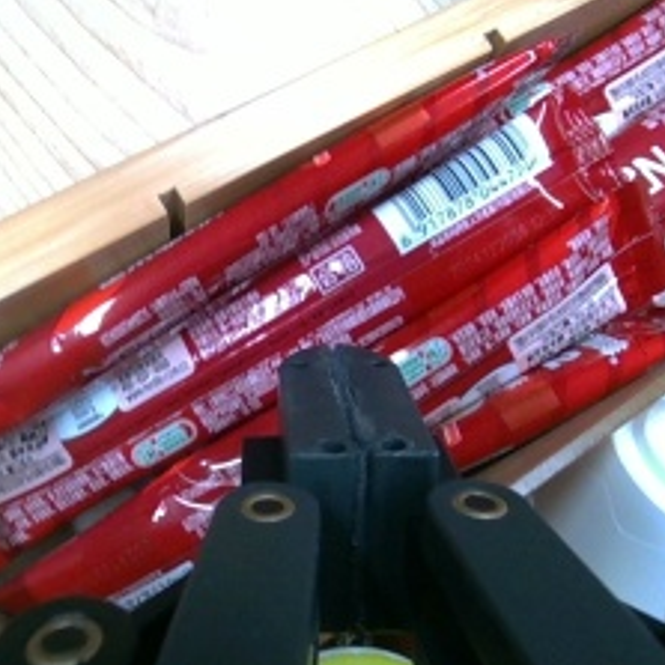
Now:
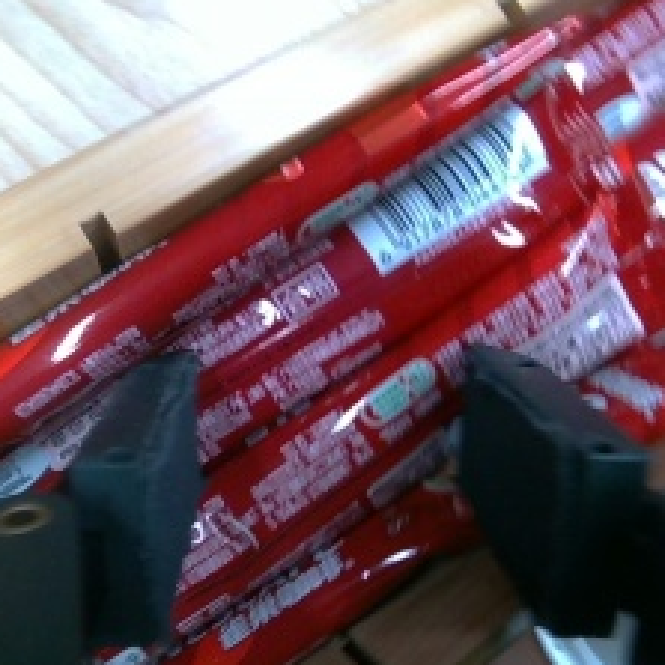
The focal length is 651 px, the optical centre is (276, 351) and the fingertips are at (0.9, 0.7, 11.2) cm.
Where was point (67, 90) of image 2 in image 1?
[130, 112]
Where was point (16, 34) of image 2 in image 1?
[91, 67]
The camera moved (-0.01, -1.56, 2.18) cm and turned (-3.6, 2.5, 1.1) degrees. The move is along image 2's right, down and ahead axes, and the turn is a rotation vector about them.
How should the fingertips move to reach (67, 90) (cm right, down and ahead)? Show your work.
Match in image 1: (130, 112)
Lens distortion: small
Corrected for the turn = (130, 112) rotated by (3.6, -2.5, -1.1) degrees = (91, 65)
Disparity in y = 65 − 90 = -25 px
Pixels from centre = 65 − 351 = -286 px
Depth = (focal length × move down − pixels from centre × move ahead) / disparity = (651 × (-1.56) − (-286) × 2.18) / (-25) = (-1015.56 − (-623.48)) / (-25) = -392.08 / (-25) = 15.7 cm
Right of the camera = (x − centre x) × depth / focal length = (67 − 276) × 15.7 / 651 = -5.0 cm
Down from the camera = (y − centre y) × depth / focal length = (90 − 351) × 15.7 / 651 = -6.3 cm
Offset = (right, down, depth) − fingertips = (-5.0, -6.3, 15.7) − (0.9, 0.7, 11.2) = (-5.9, -7.0, 4.5) cm
Between the fingers? no
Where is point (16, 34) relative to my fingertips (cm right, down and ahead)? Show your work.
Match in image 1: (91, 67)
Lens distortion: small
Corrected for the turn = (91, 67) rotated by (3.6, -2.5, -1.1) degrees = (48, 17)
Disparity in x = 48 − 16 = 32 px
Pixels from centre = 48 − 276 = -228 px
Depth = (focal length × move right − pixels from centre × move ahead) / disparity = (651 × (-0.01) − (-228) × 2.18) / 32 = (-6.51 − (-497.04)) / 32 = 490.53 / 32 = 15.3 cm
Right of the camera = (x − centre x) × depth / focal length = (16 − 276) × 15.3 / 651 = -6.1 cm
Down from the camera = (y − centre y) × depth / focal length = (34 − 351) × 15.3 / 651 = -7.5 cm
Offset = (right, down, depth) − fingertips = (-6.1, -7.5, 15.3) − (0.9, 0.7, 11.2) = (-7.0, -8.2, 4.1) cm
Between the fingers? no
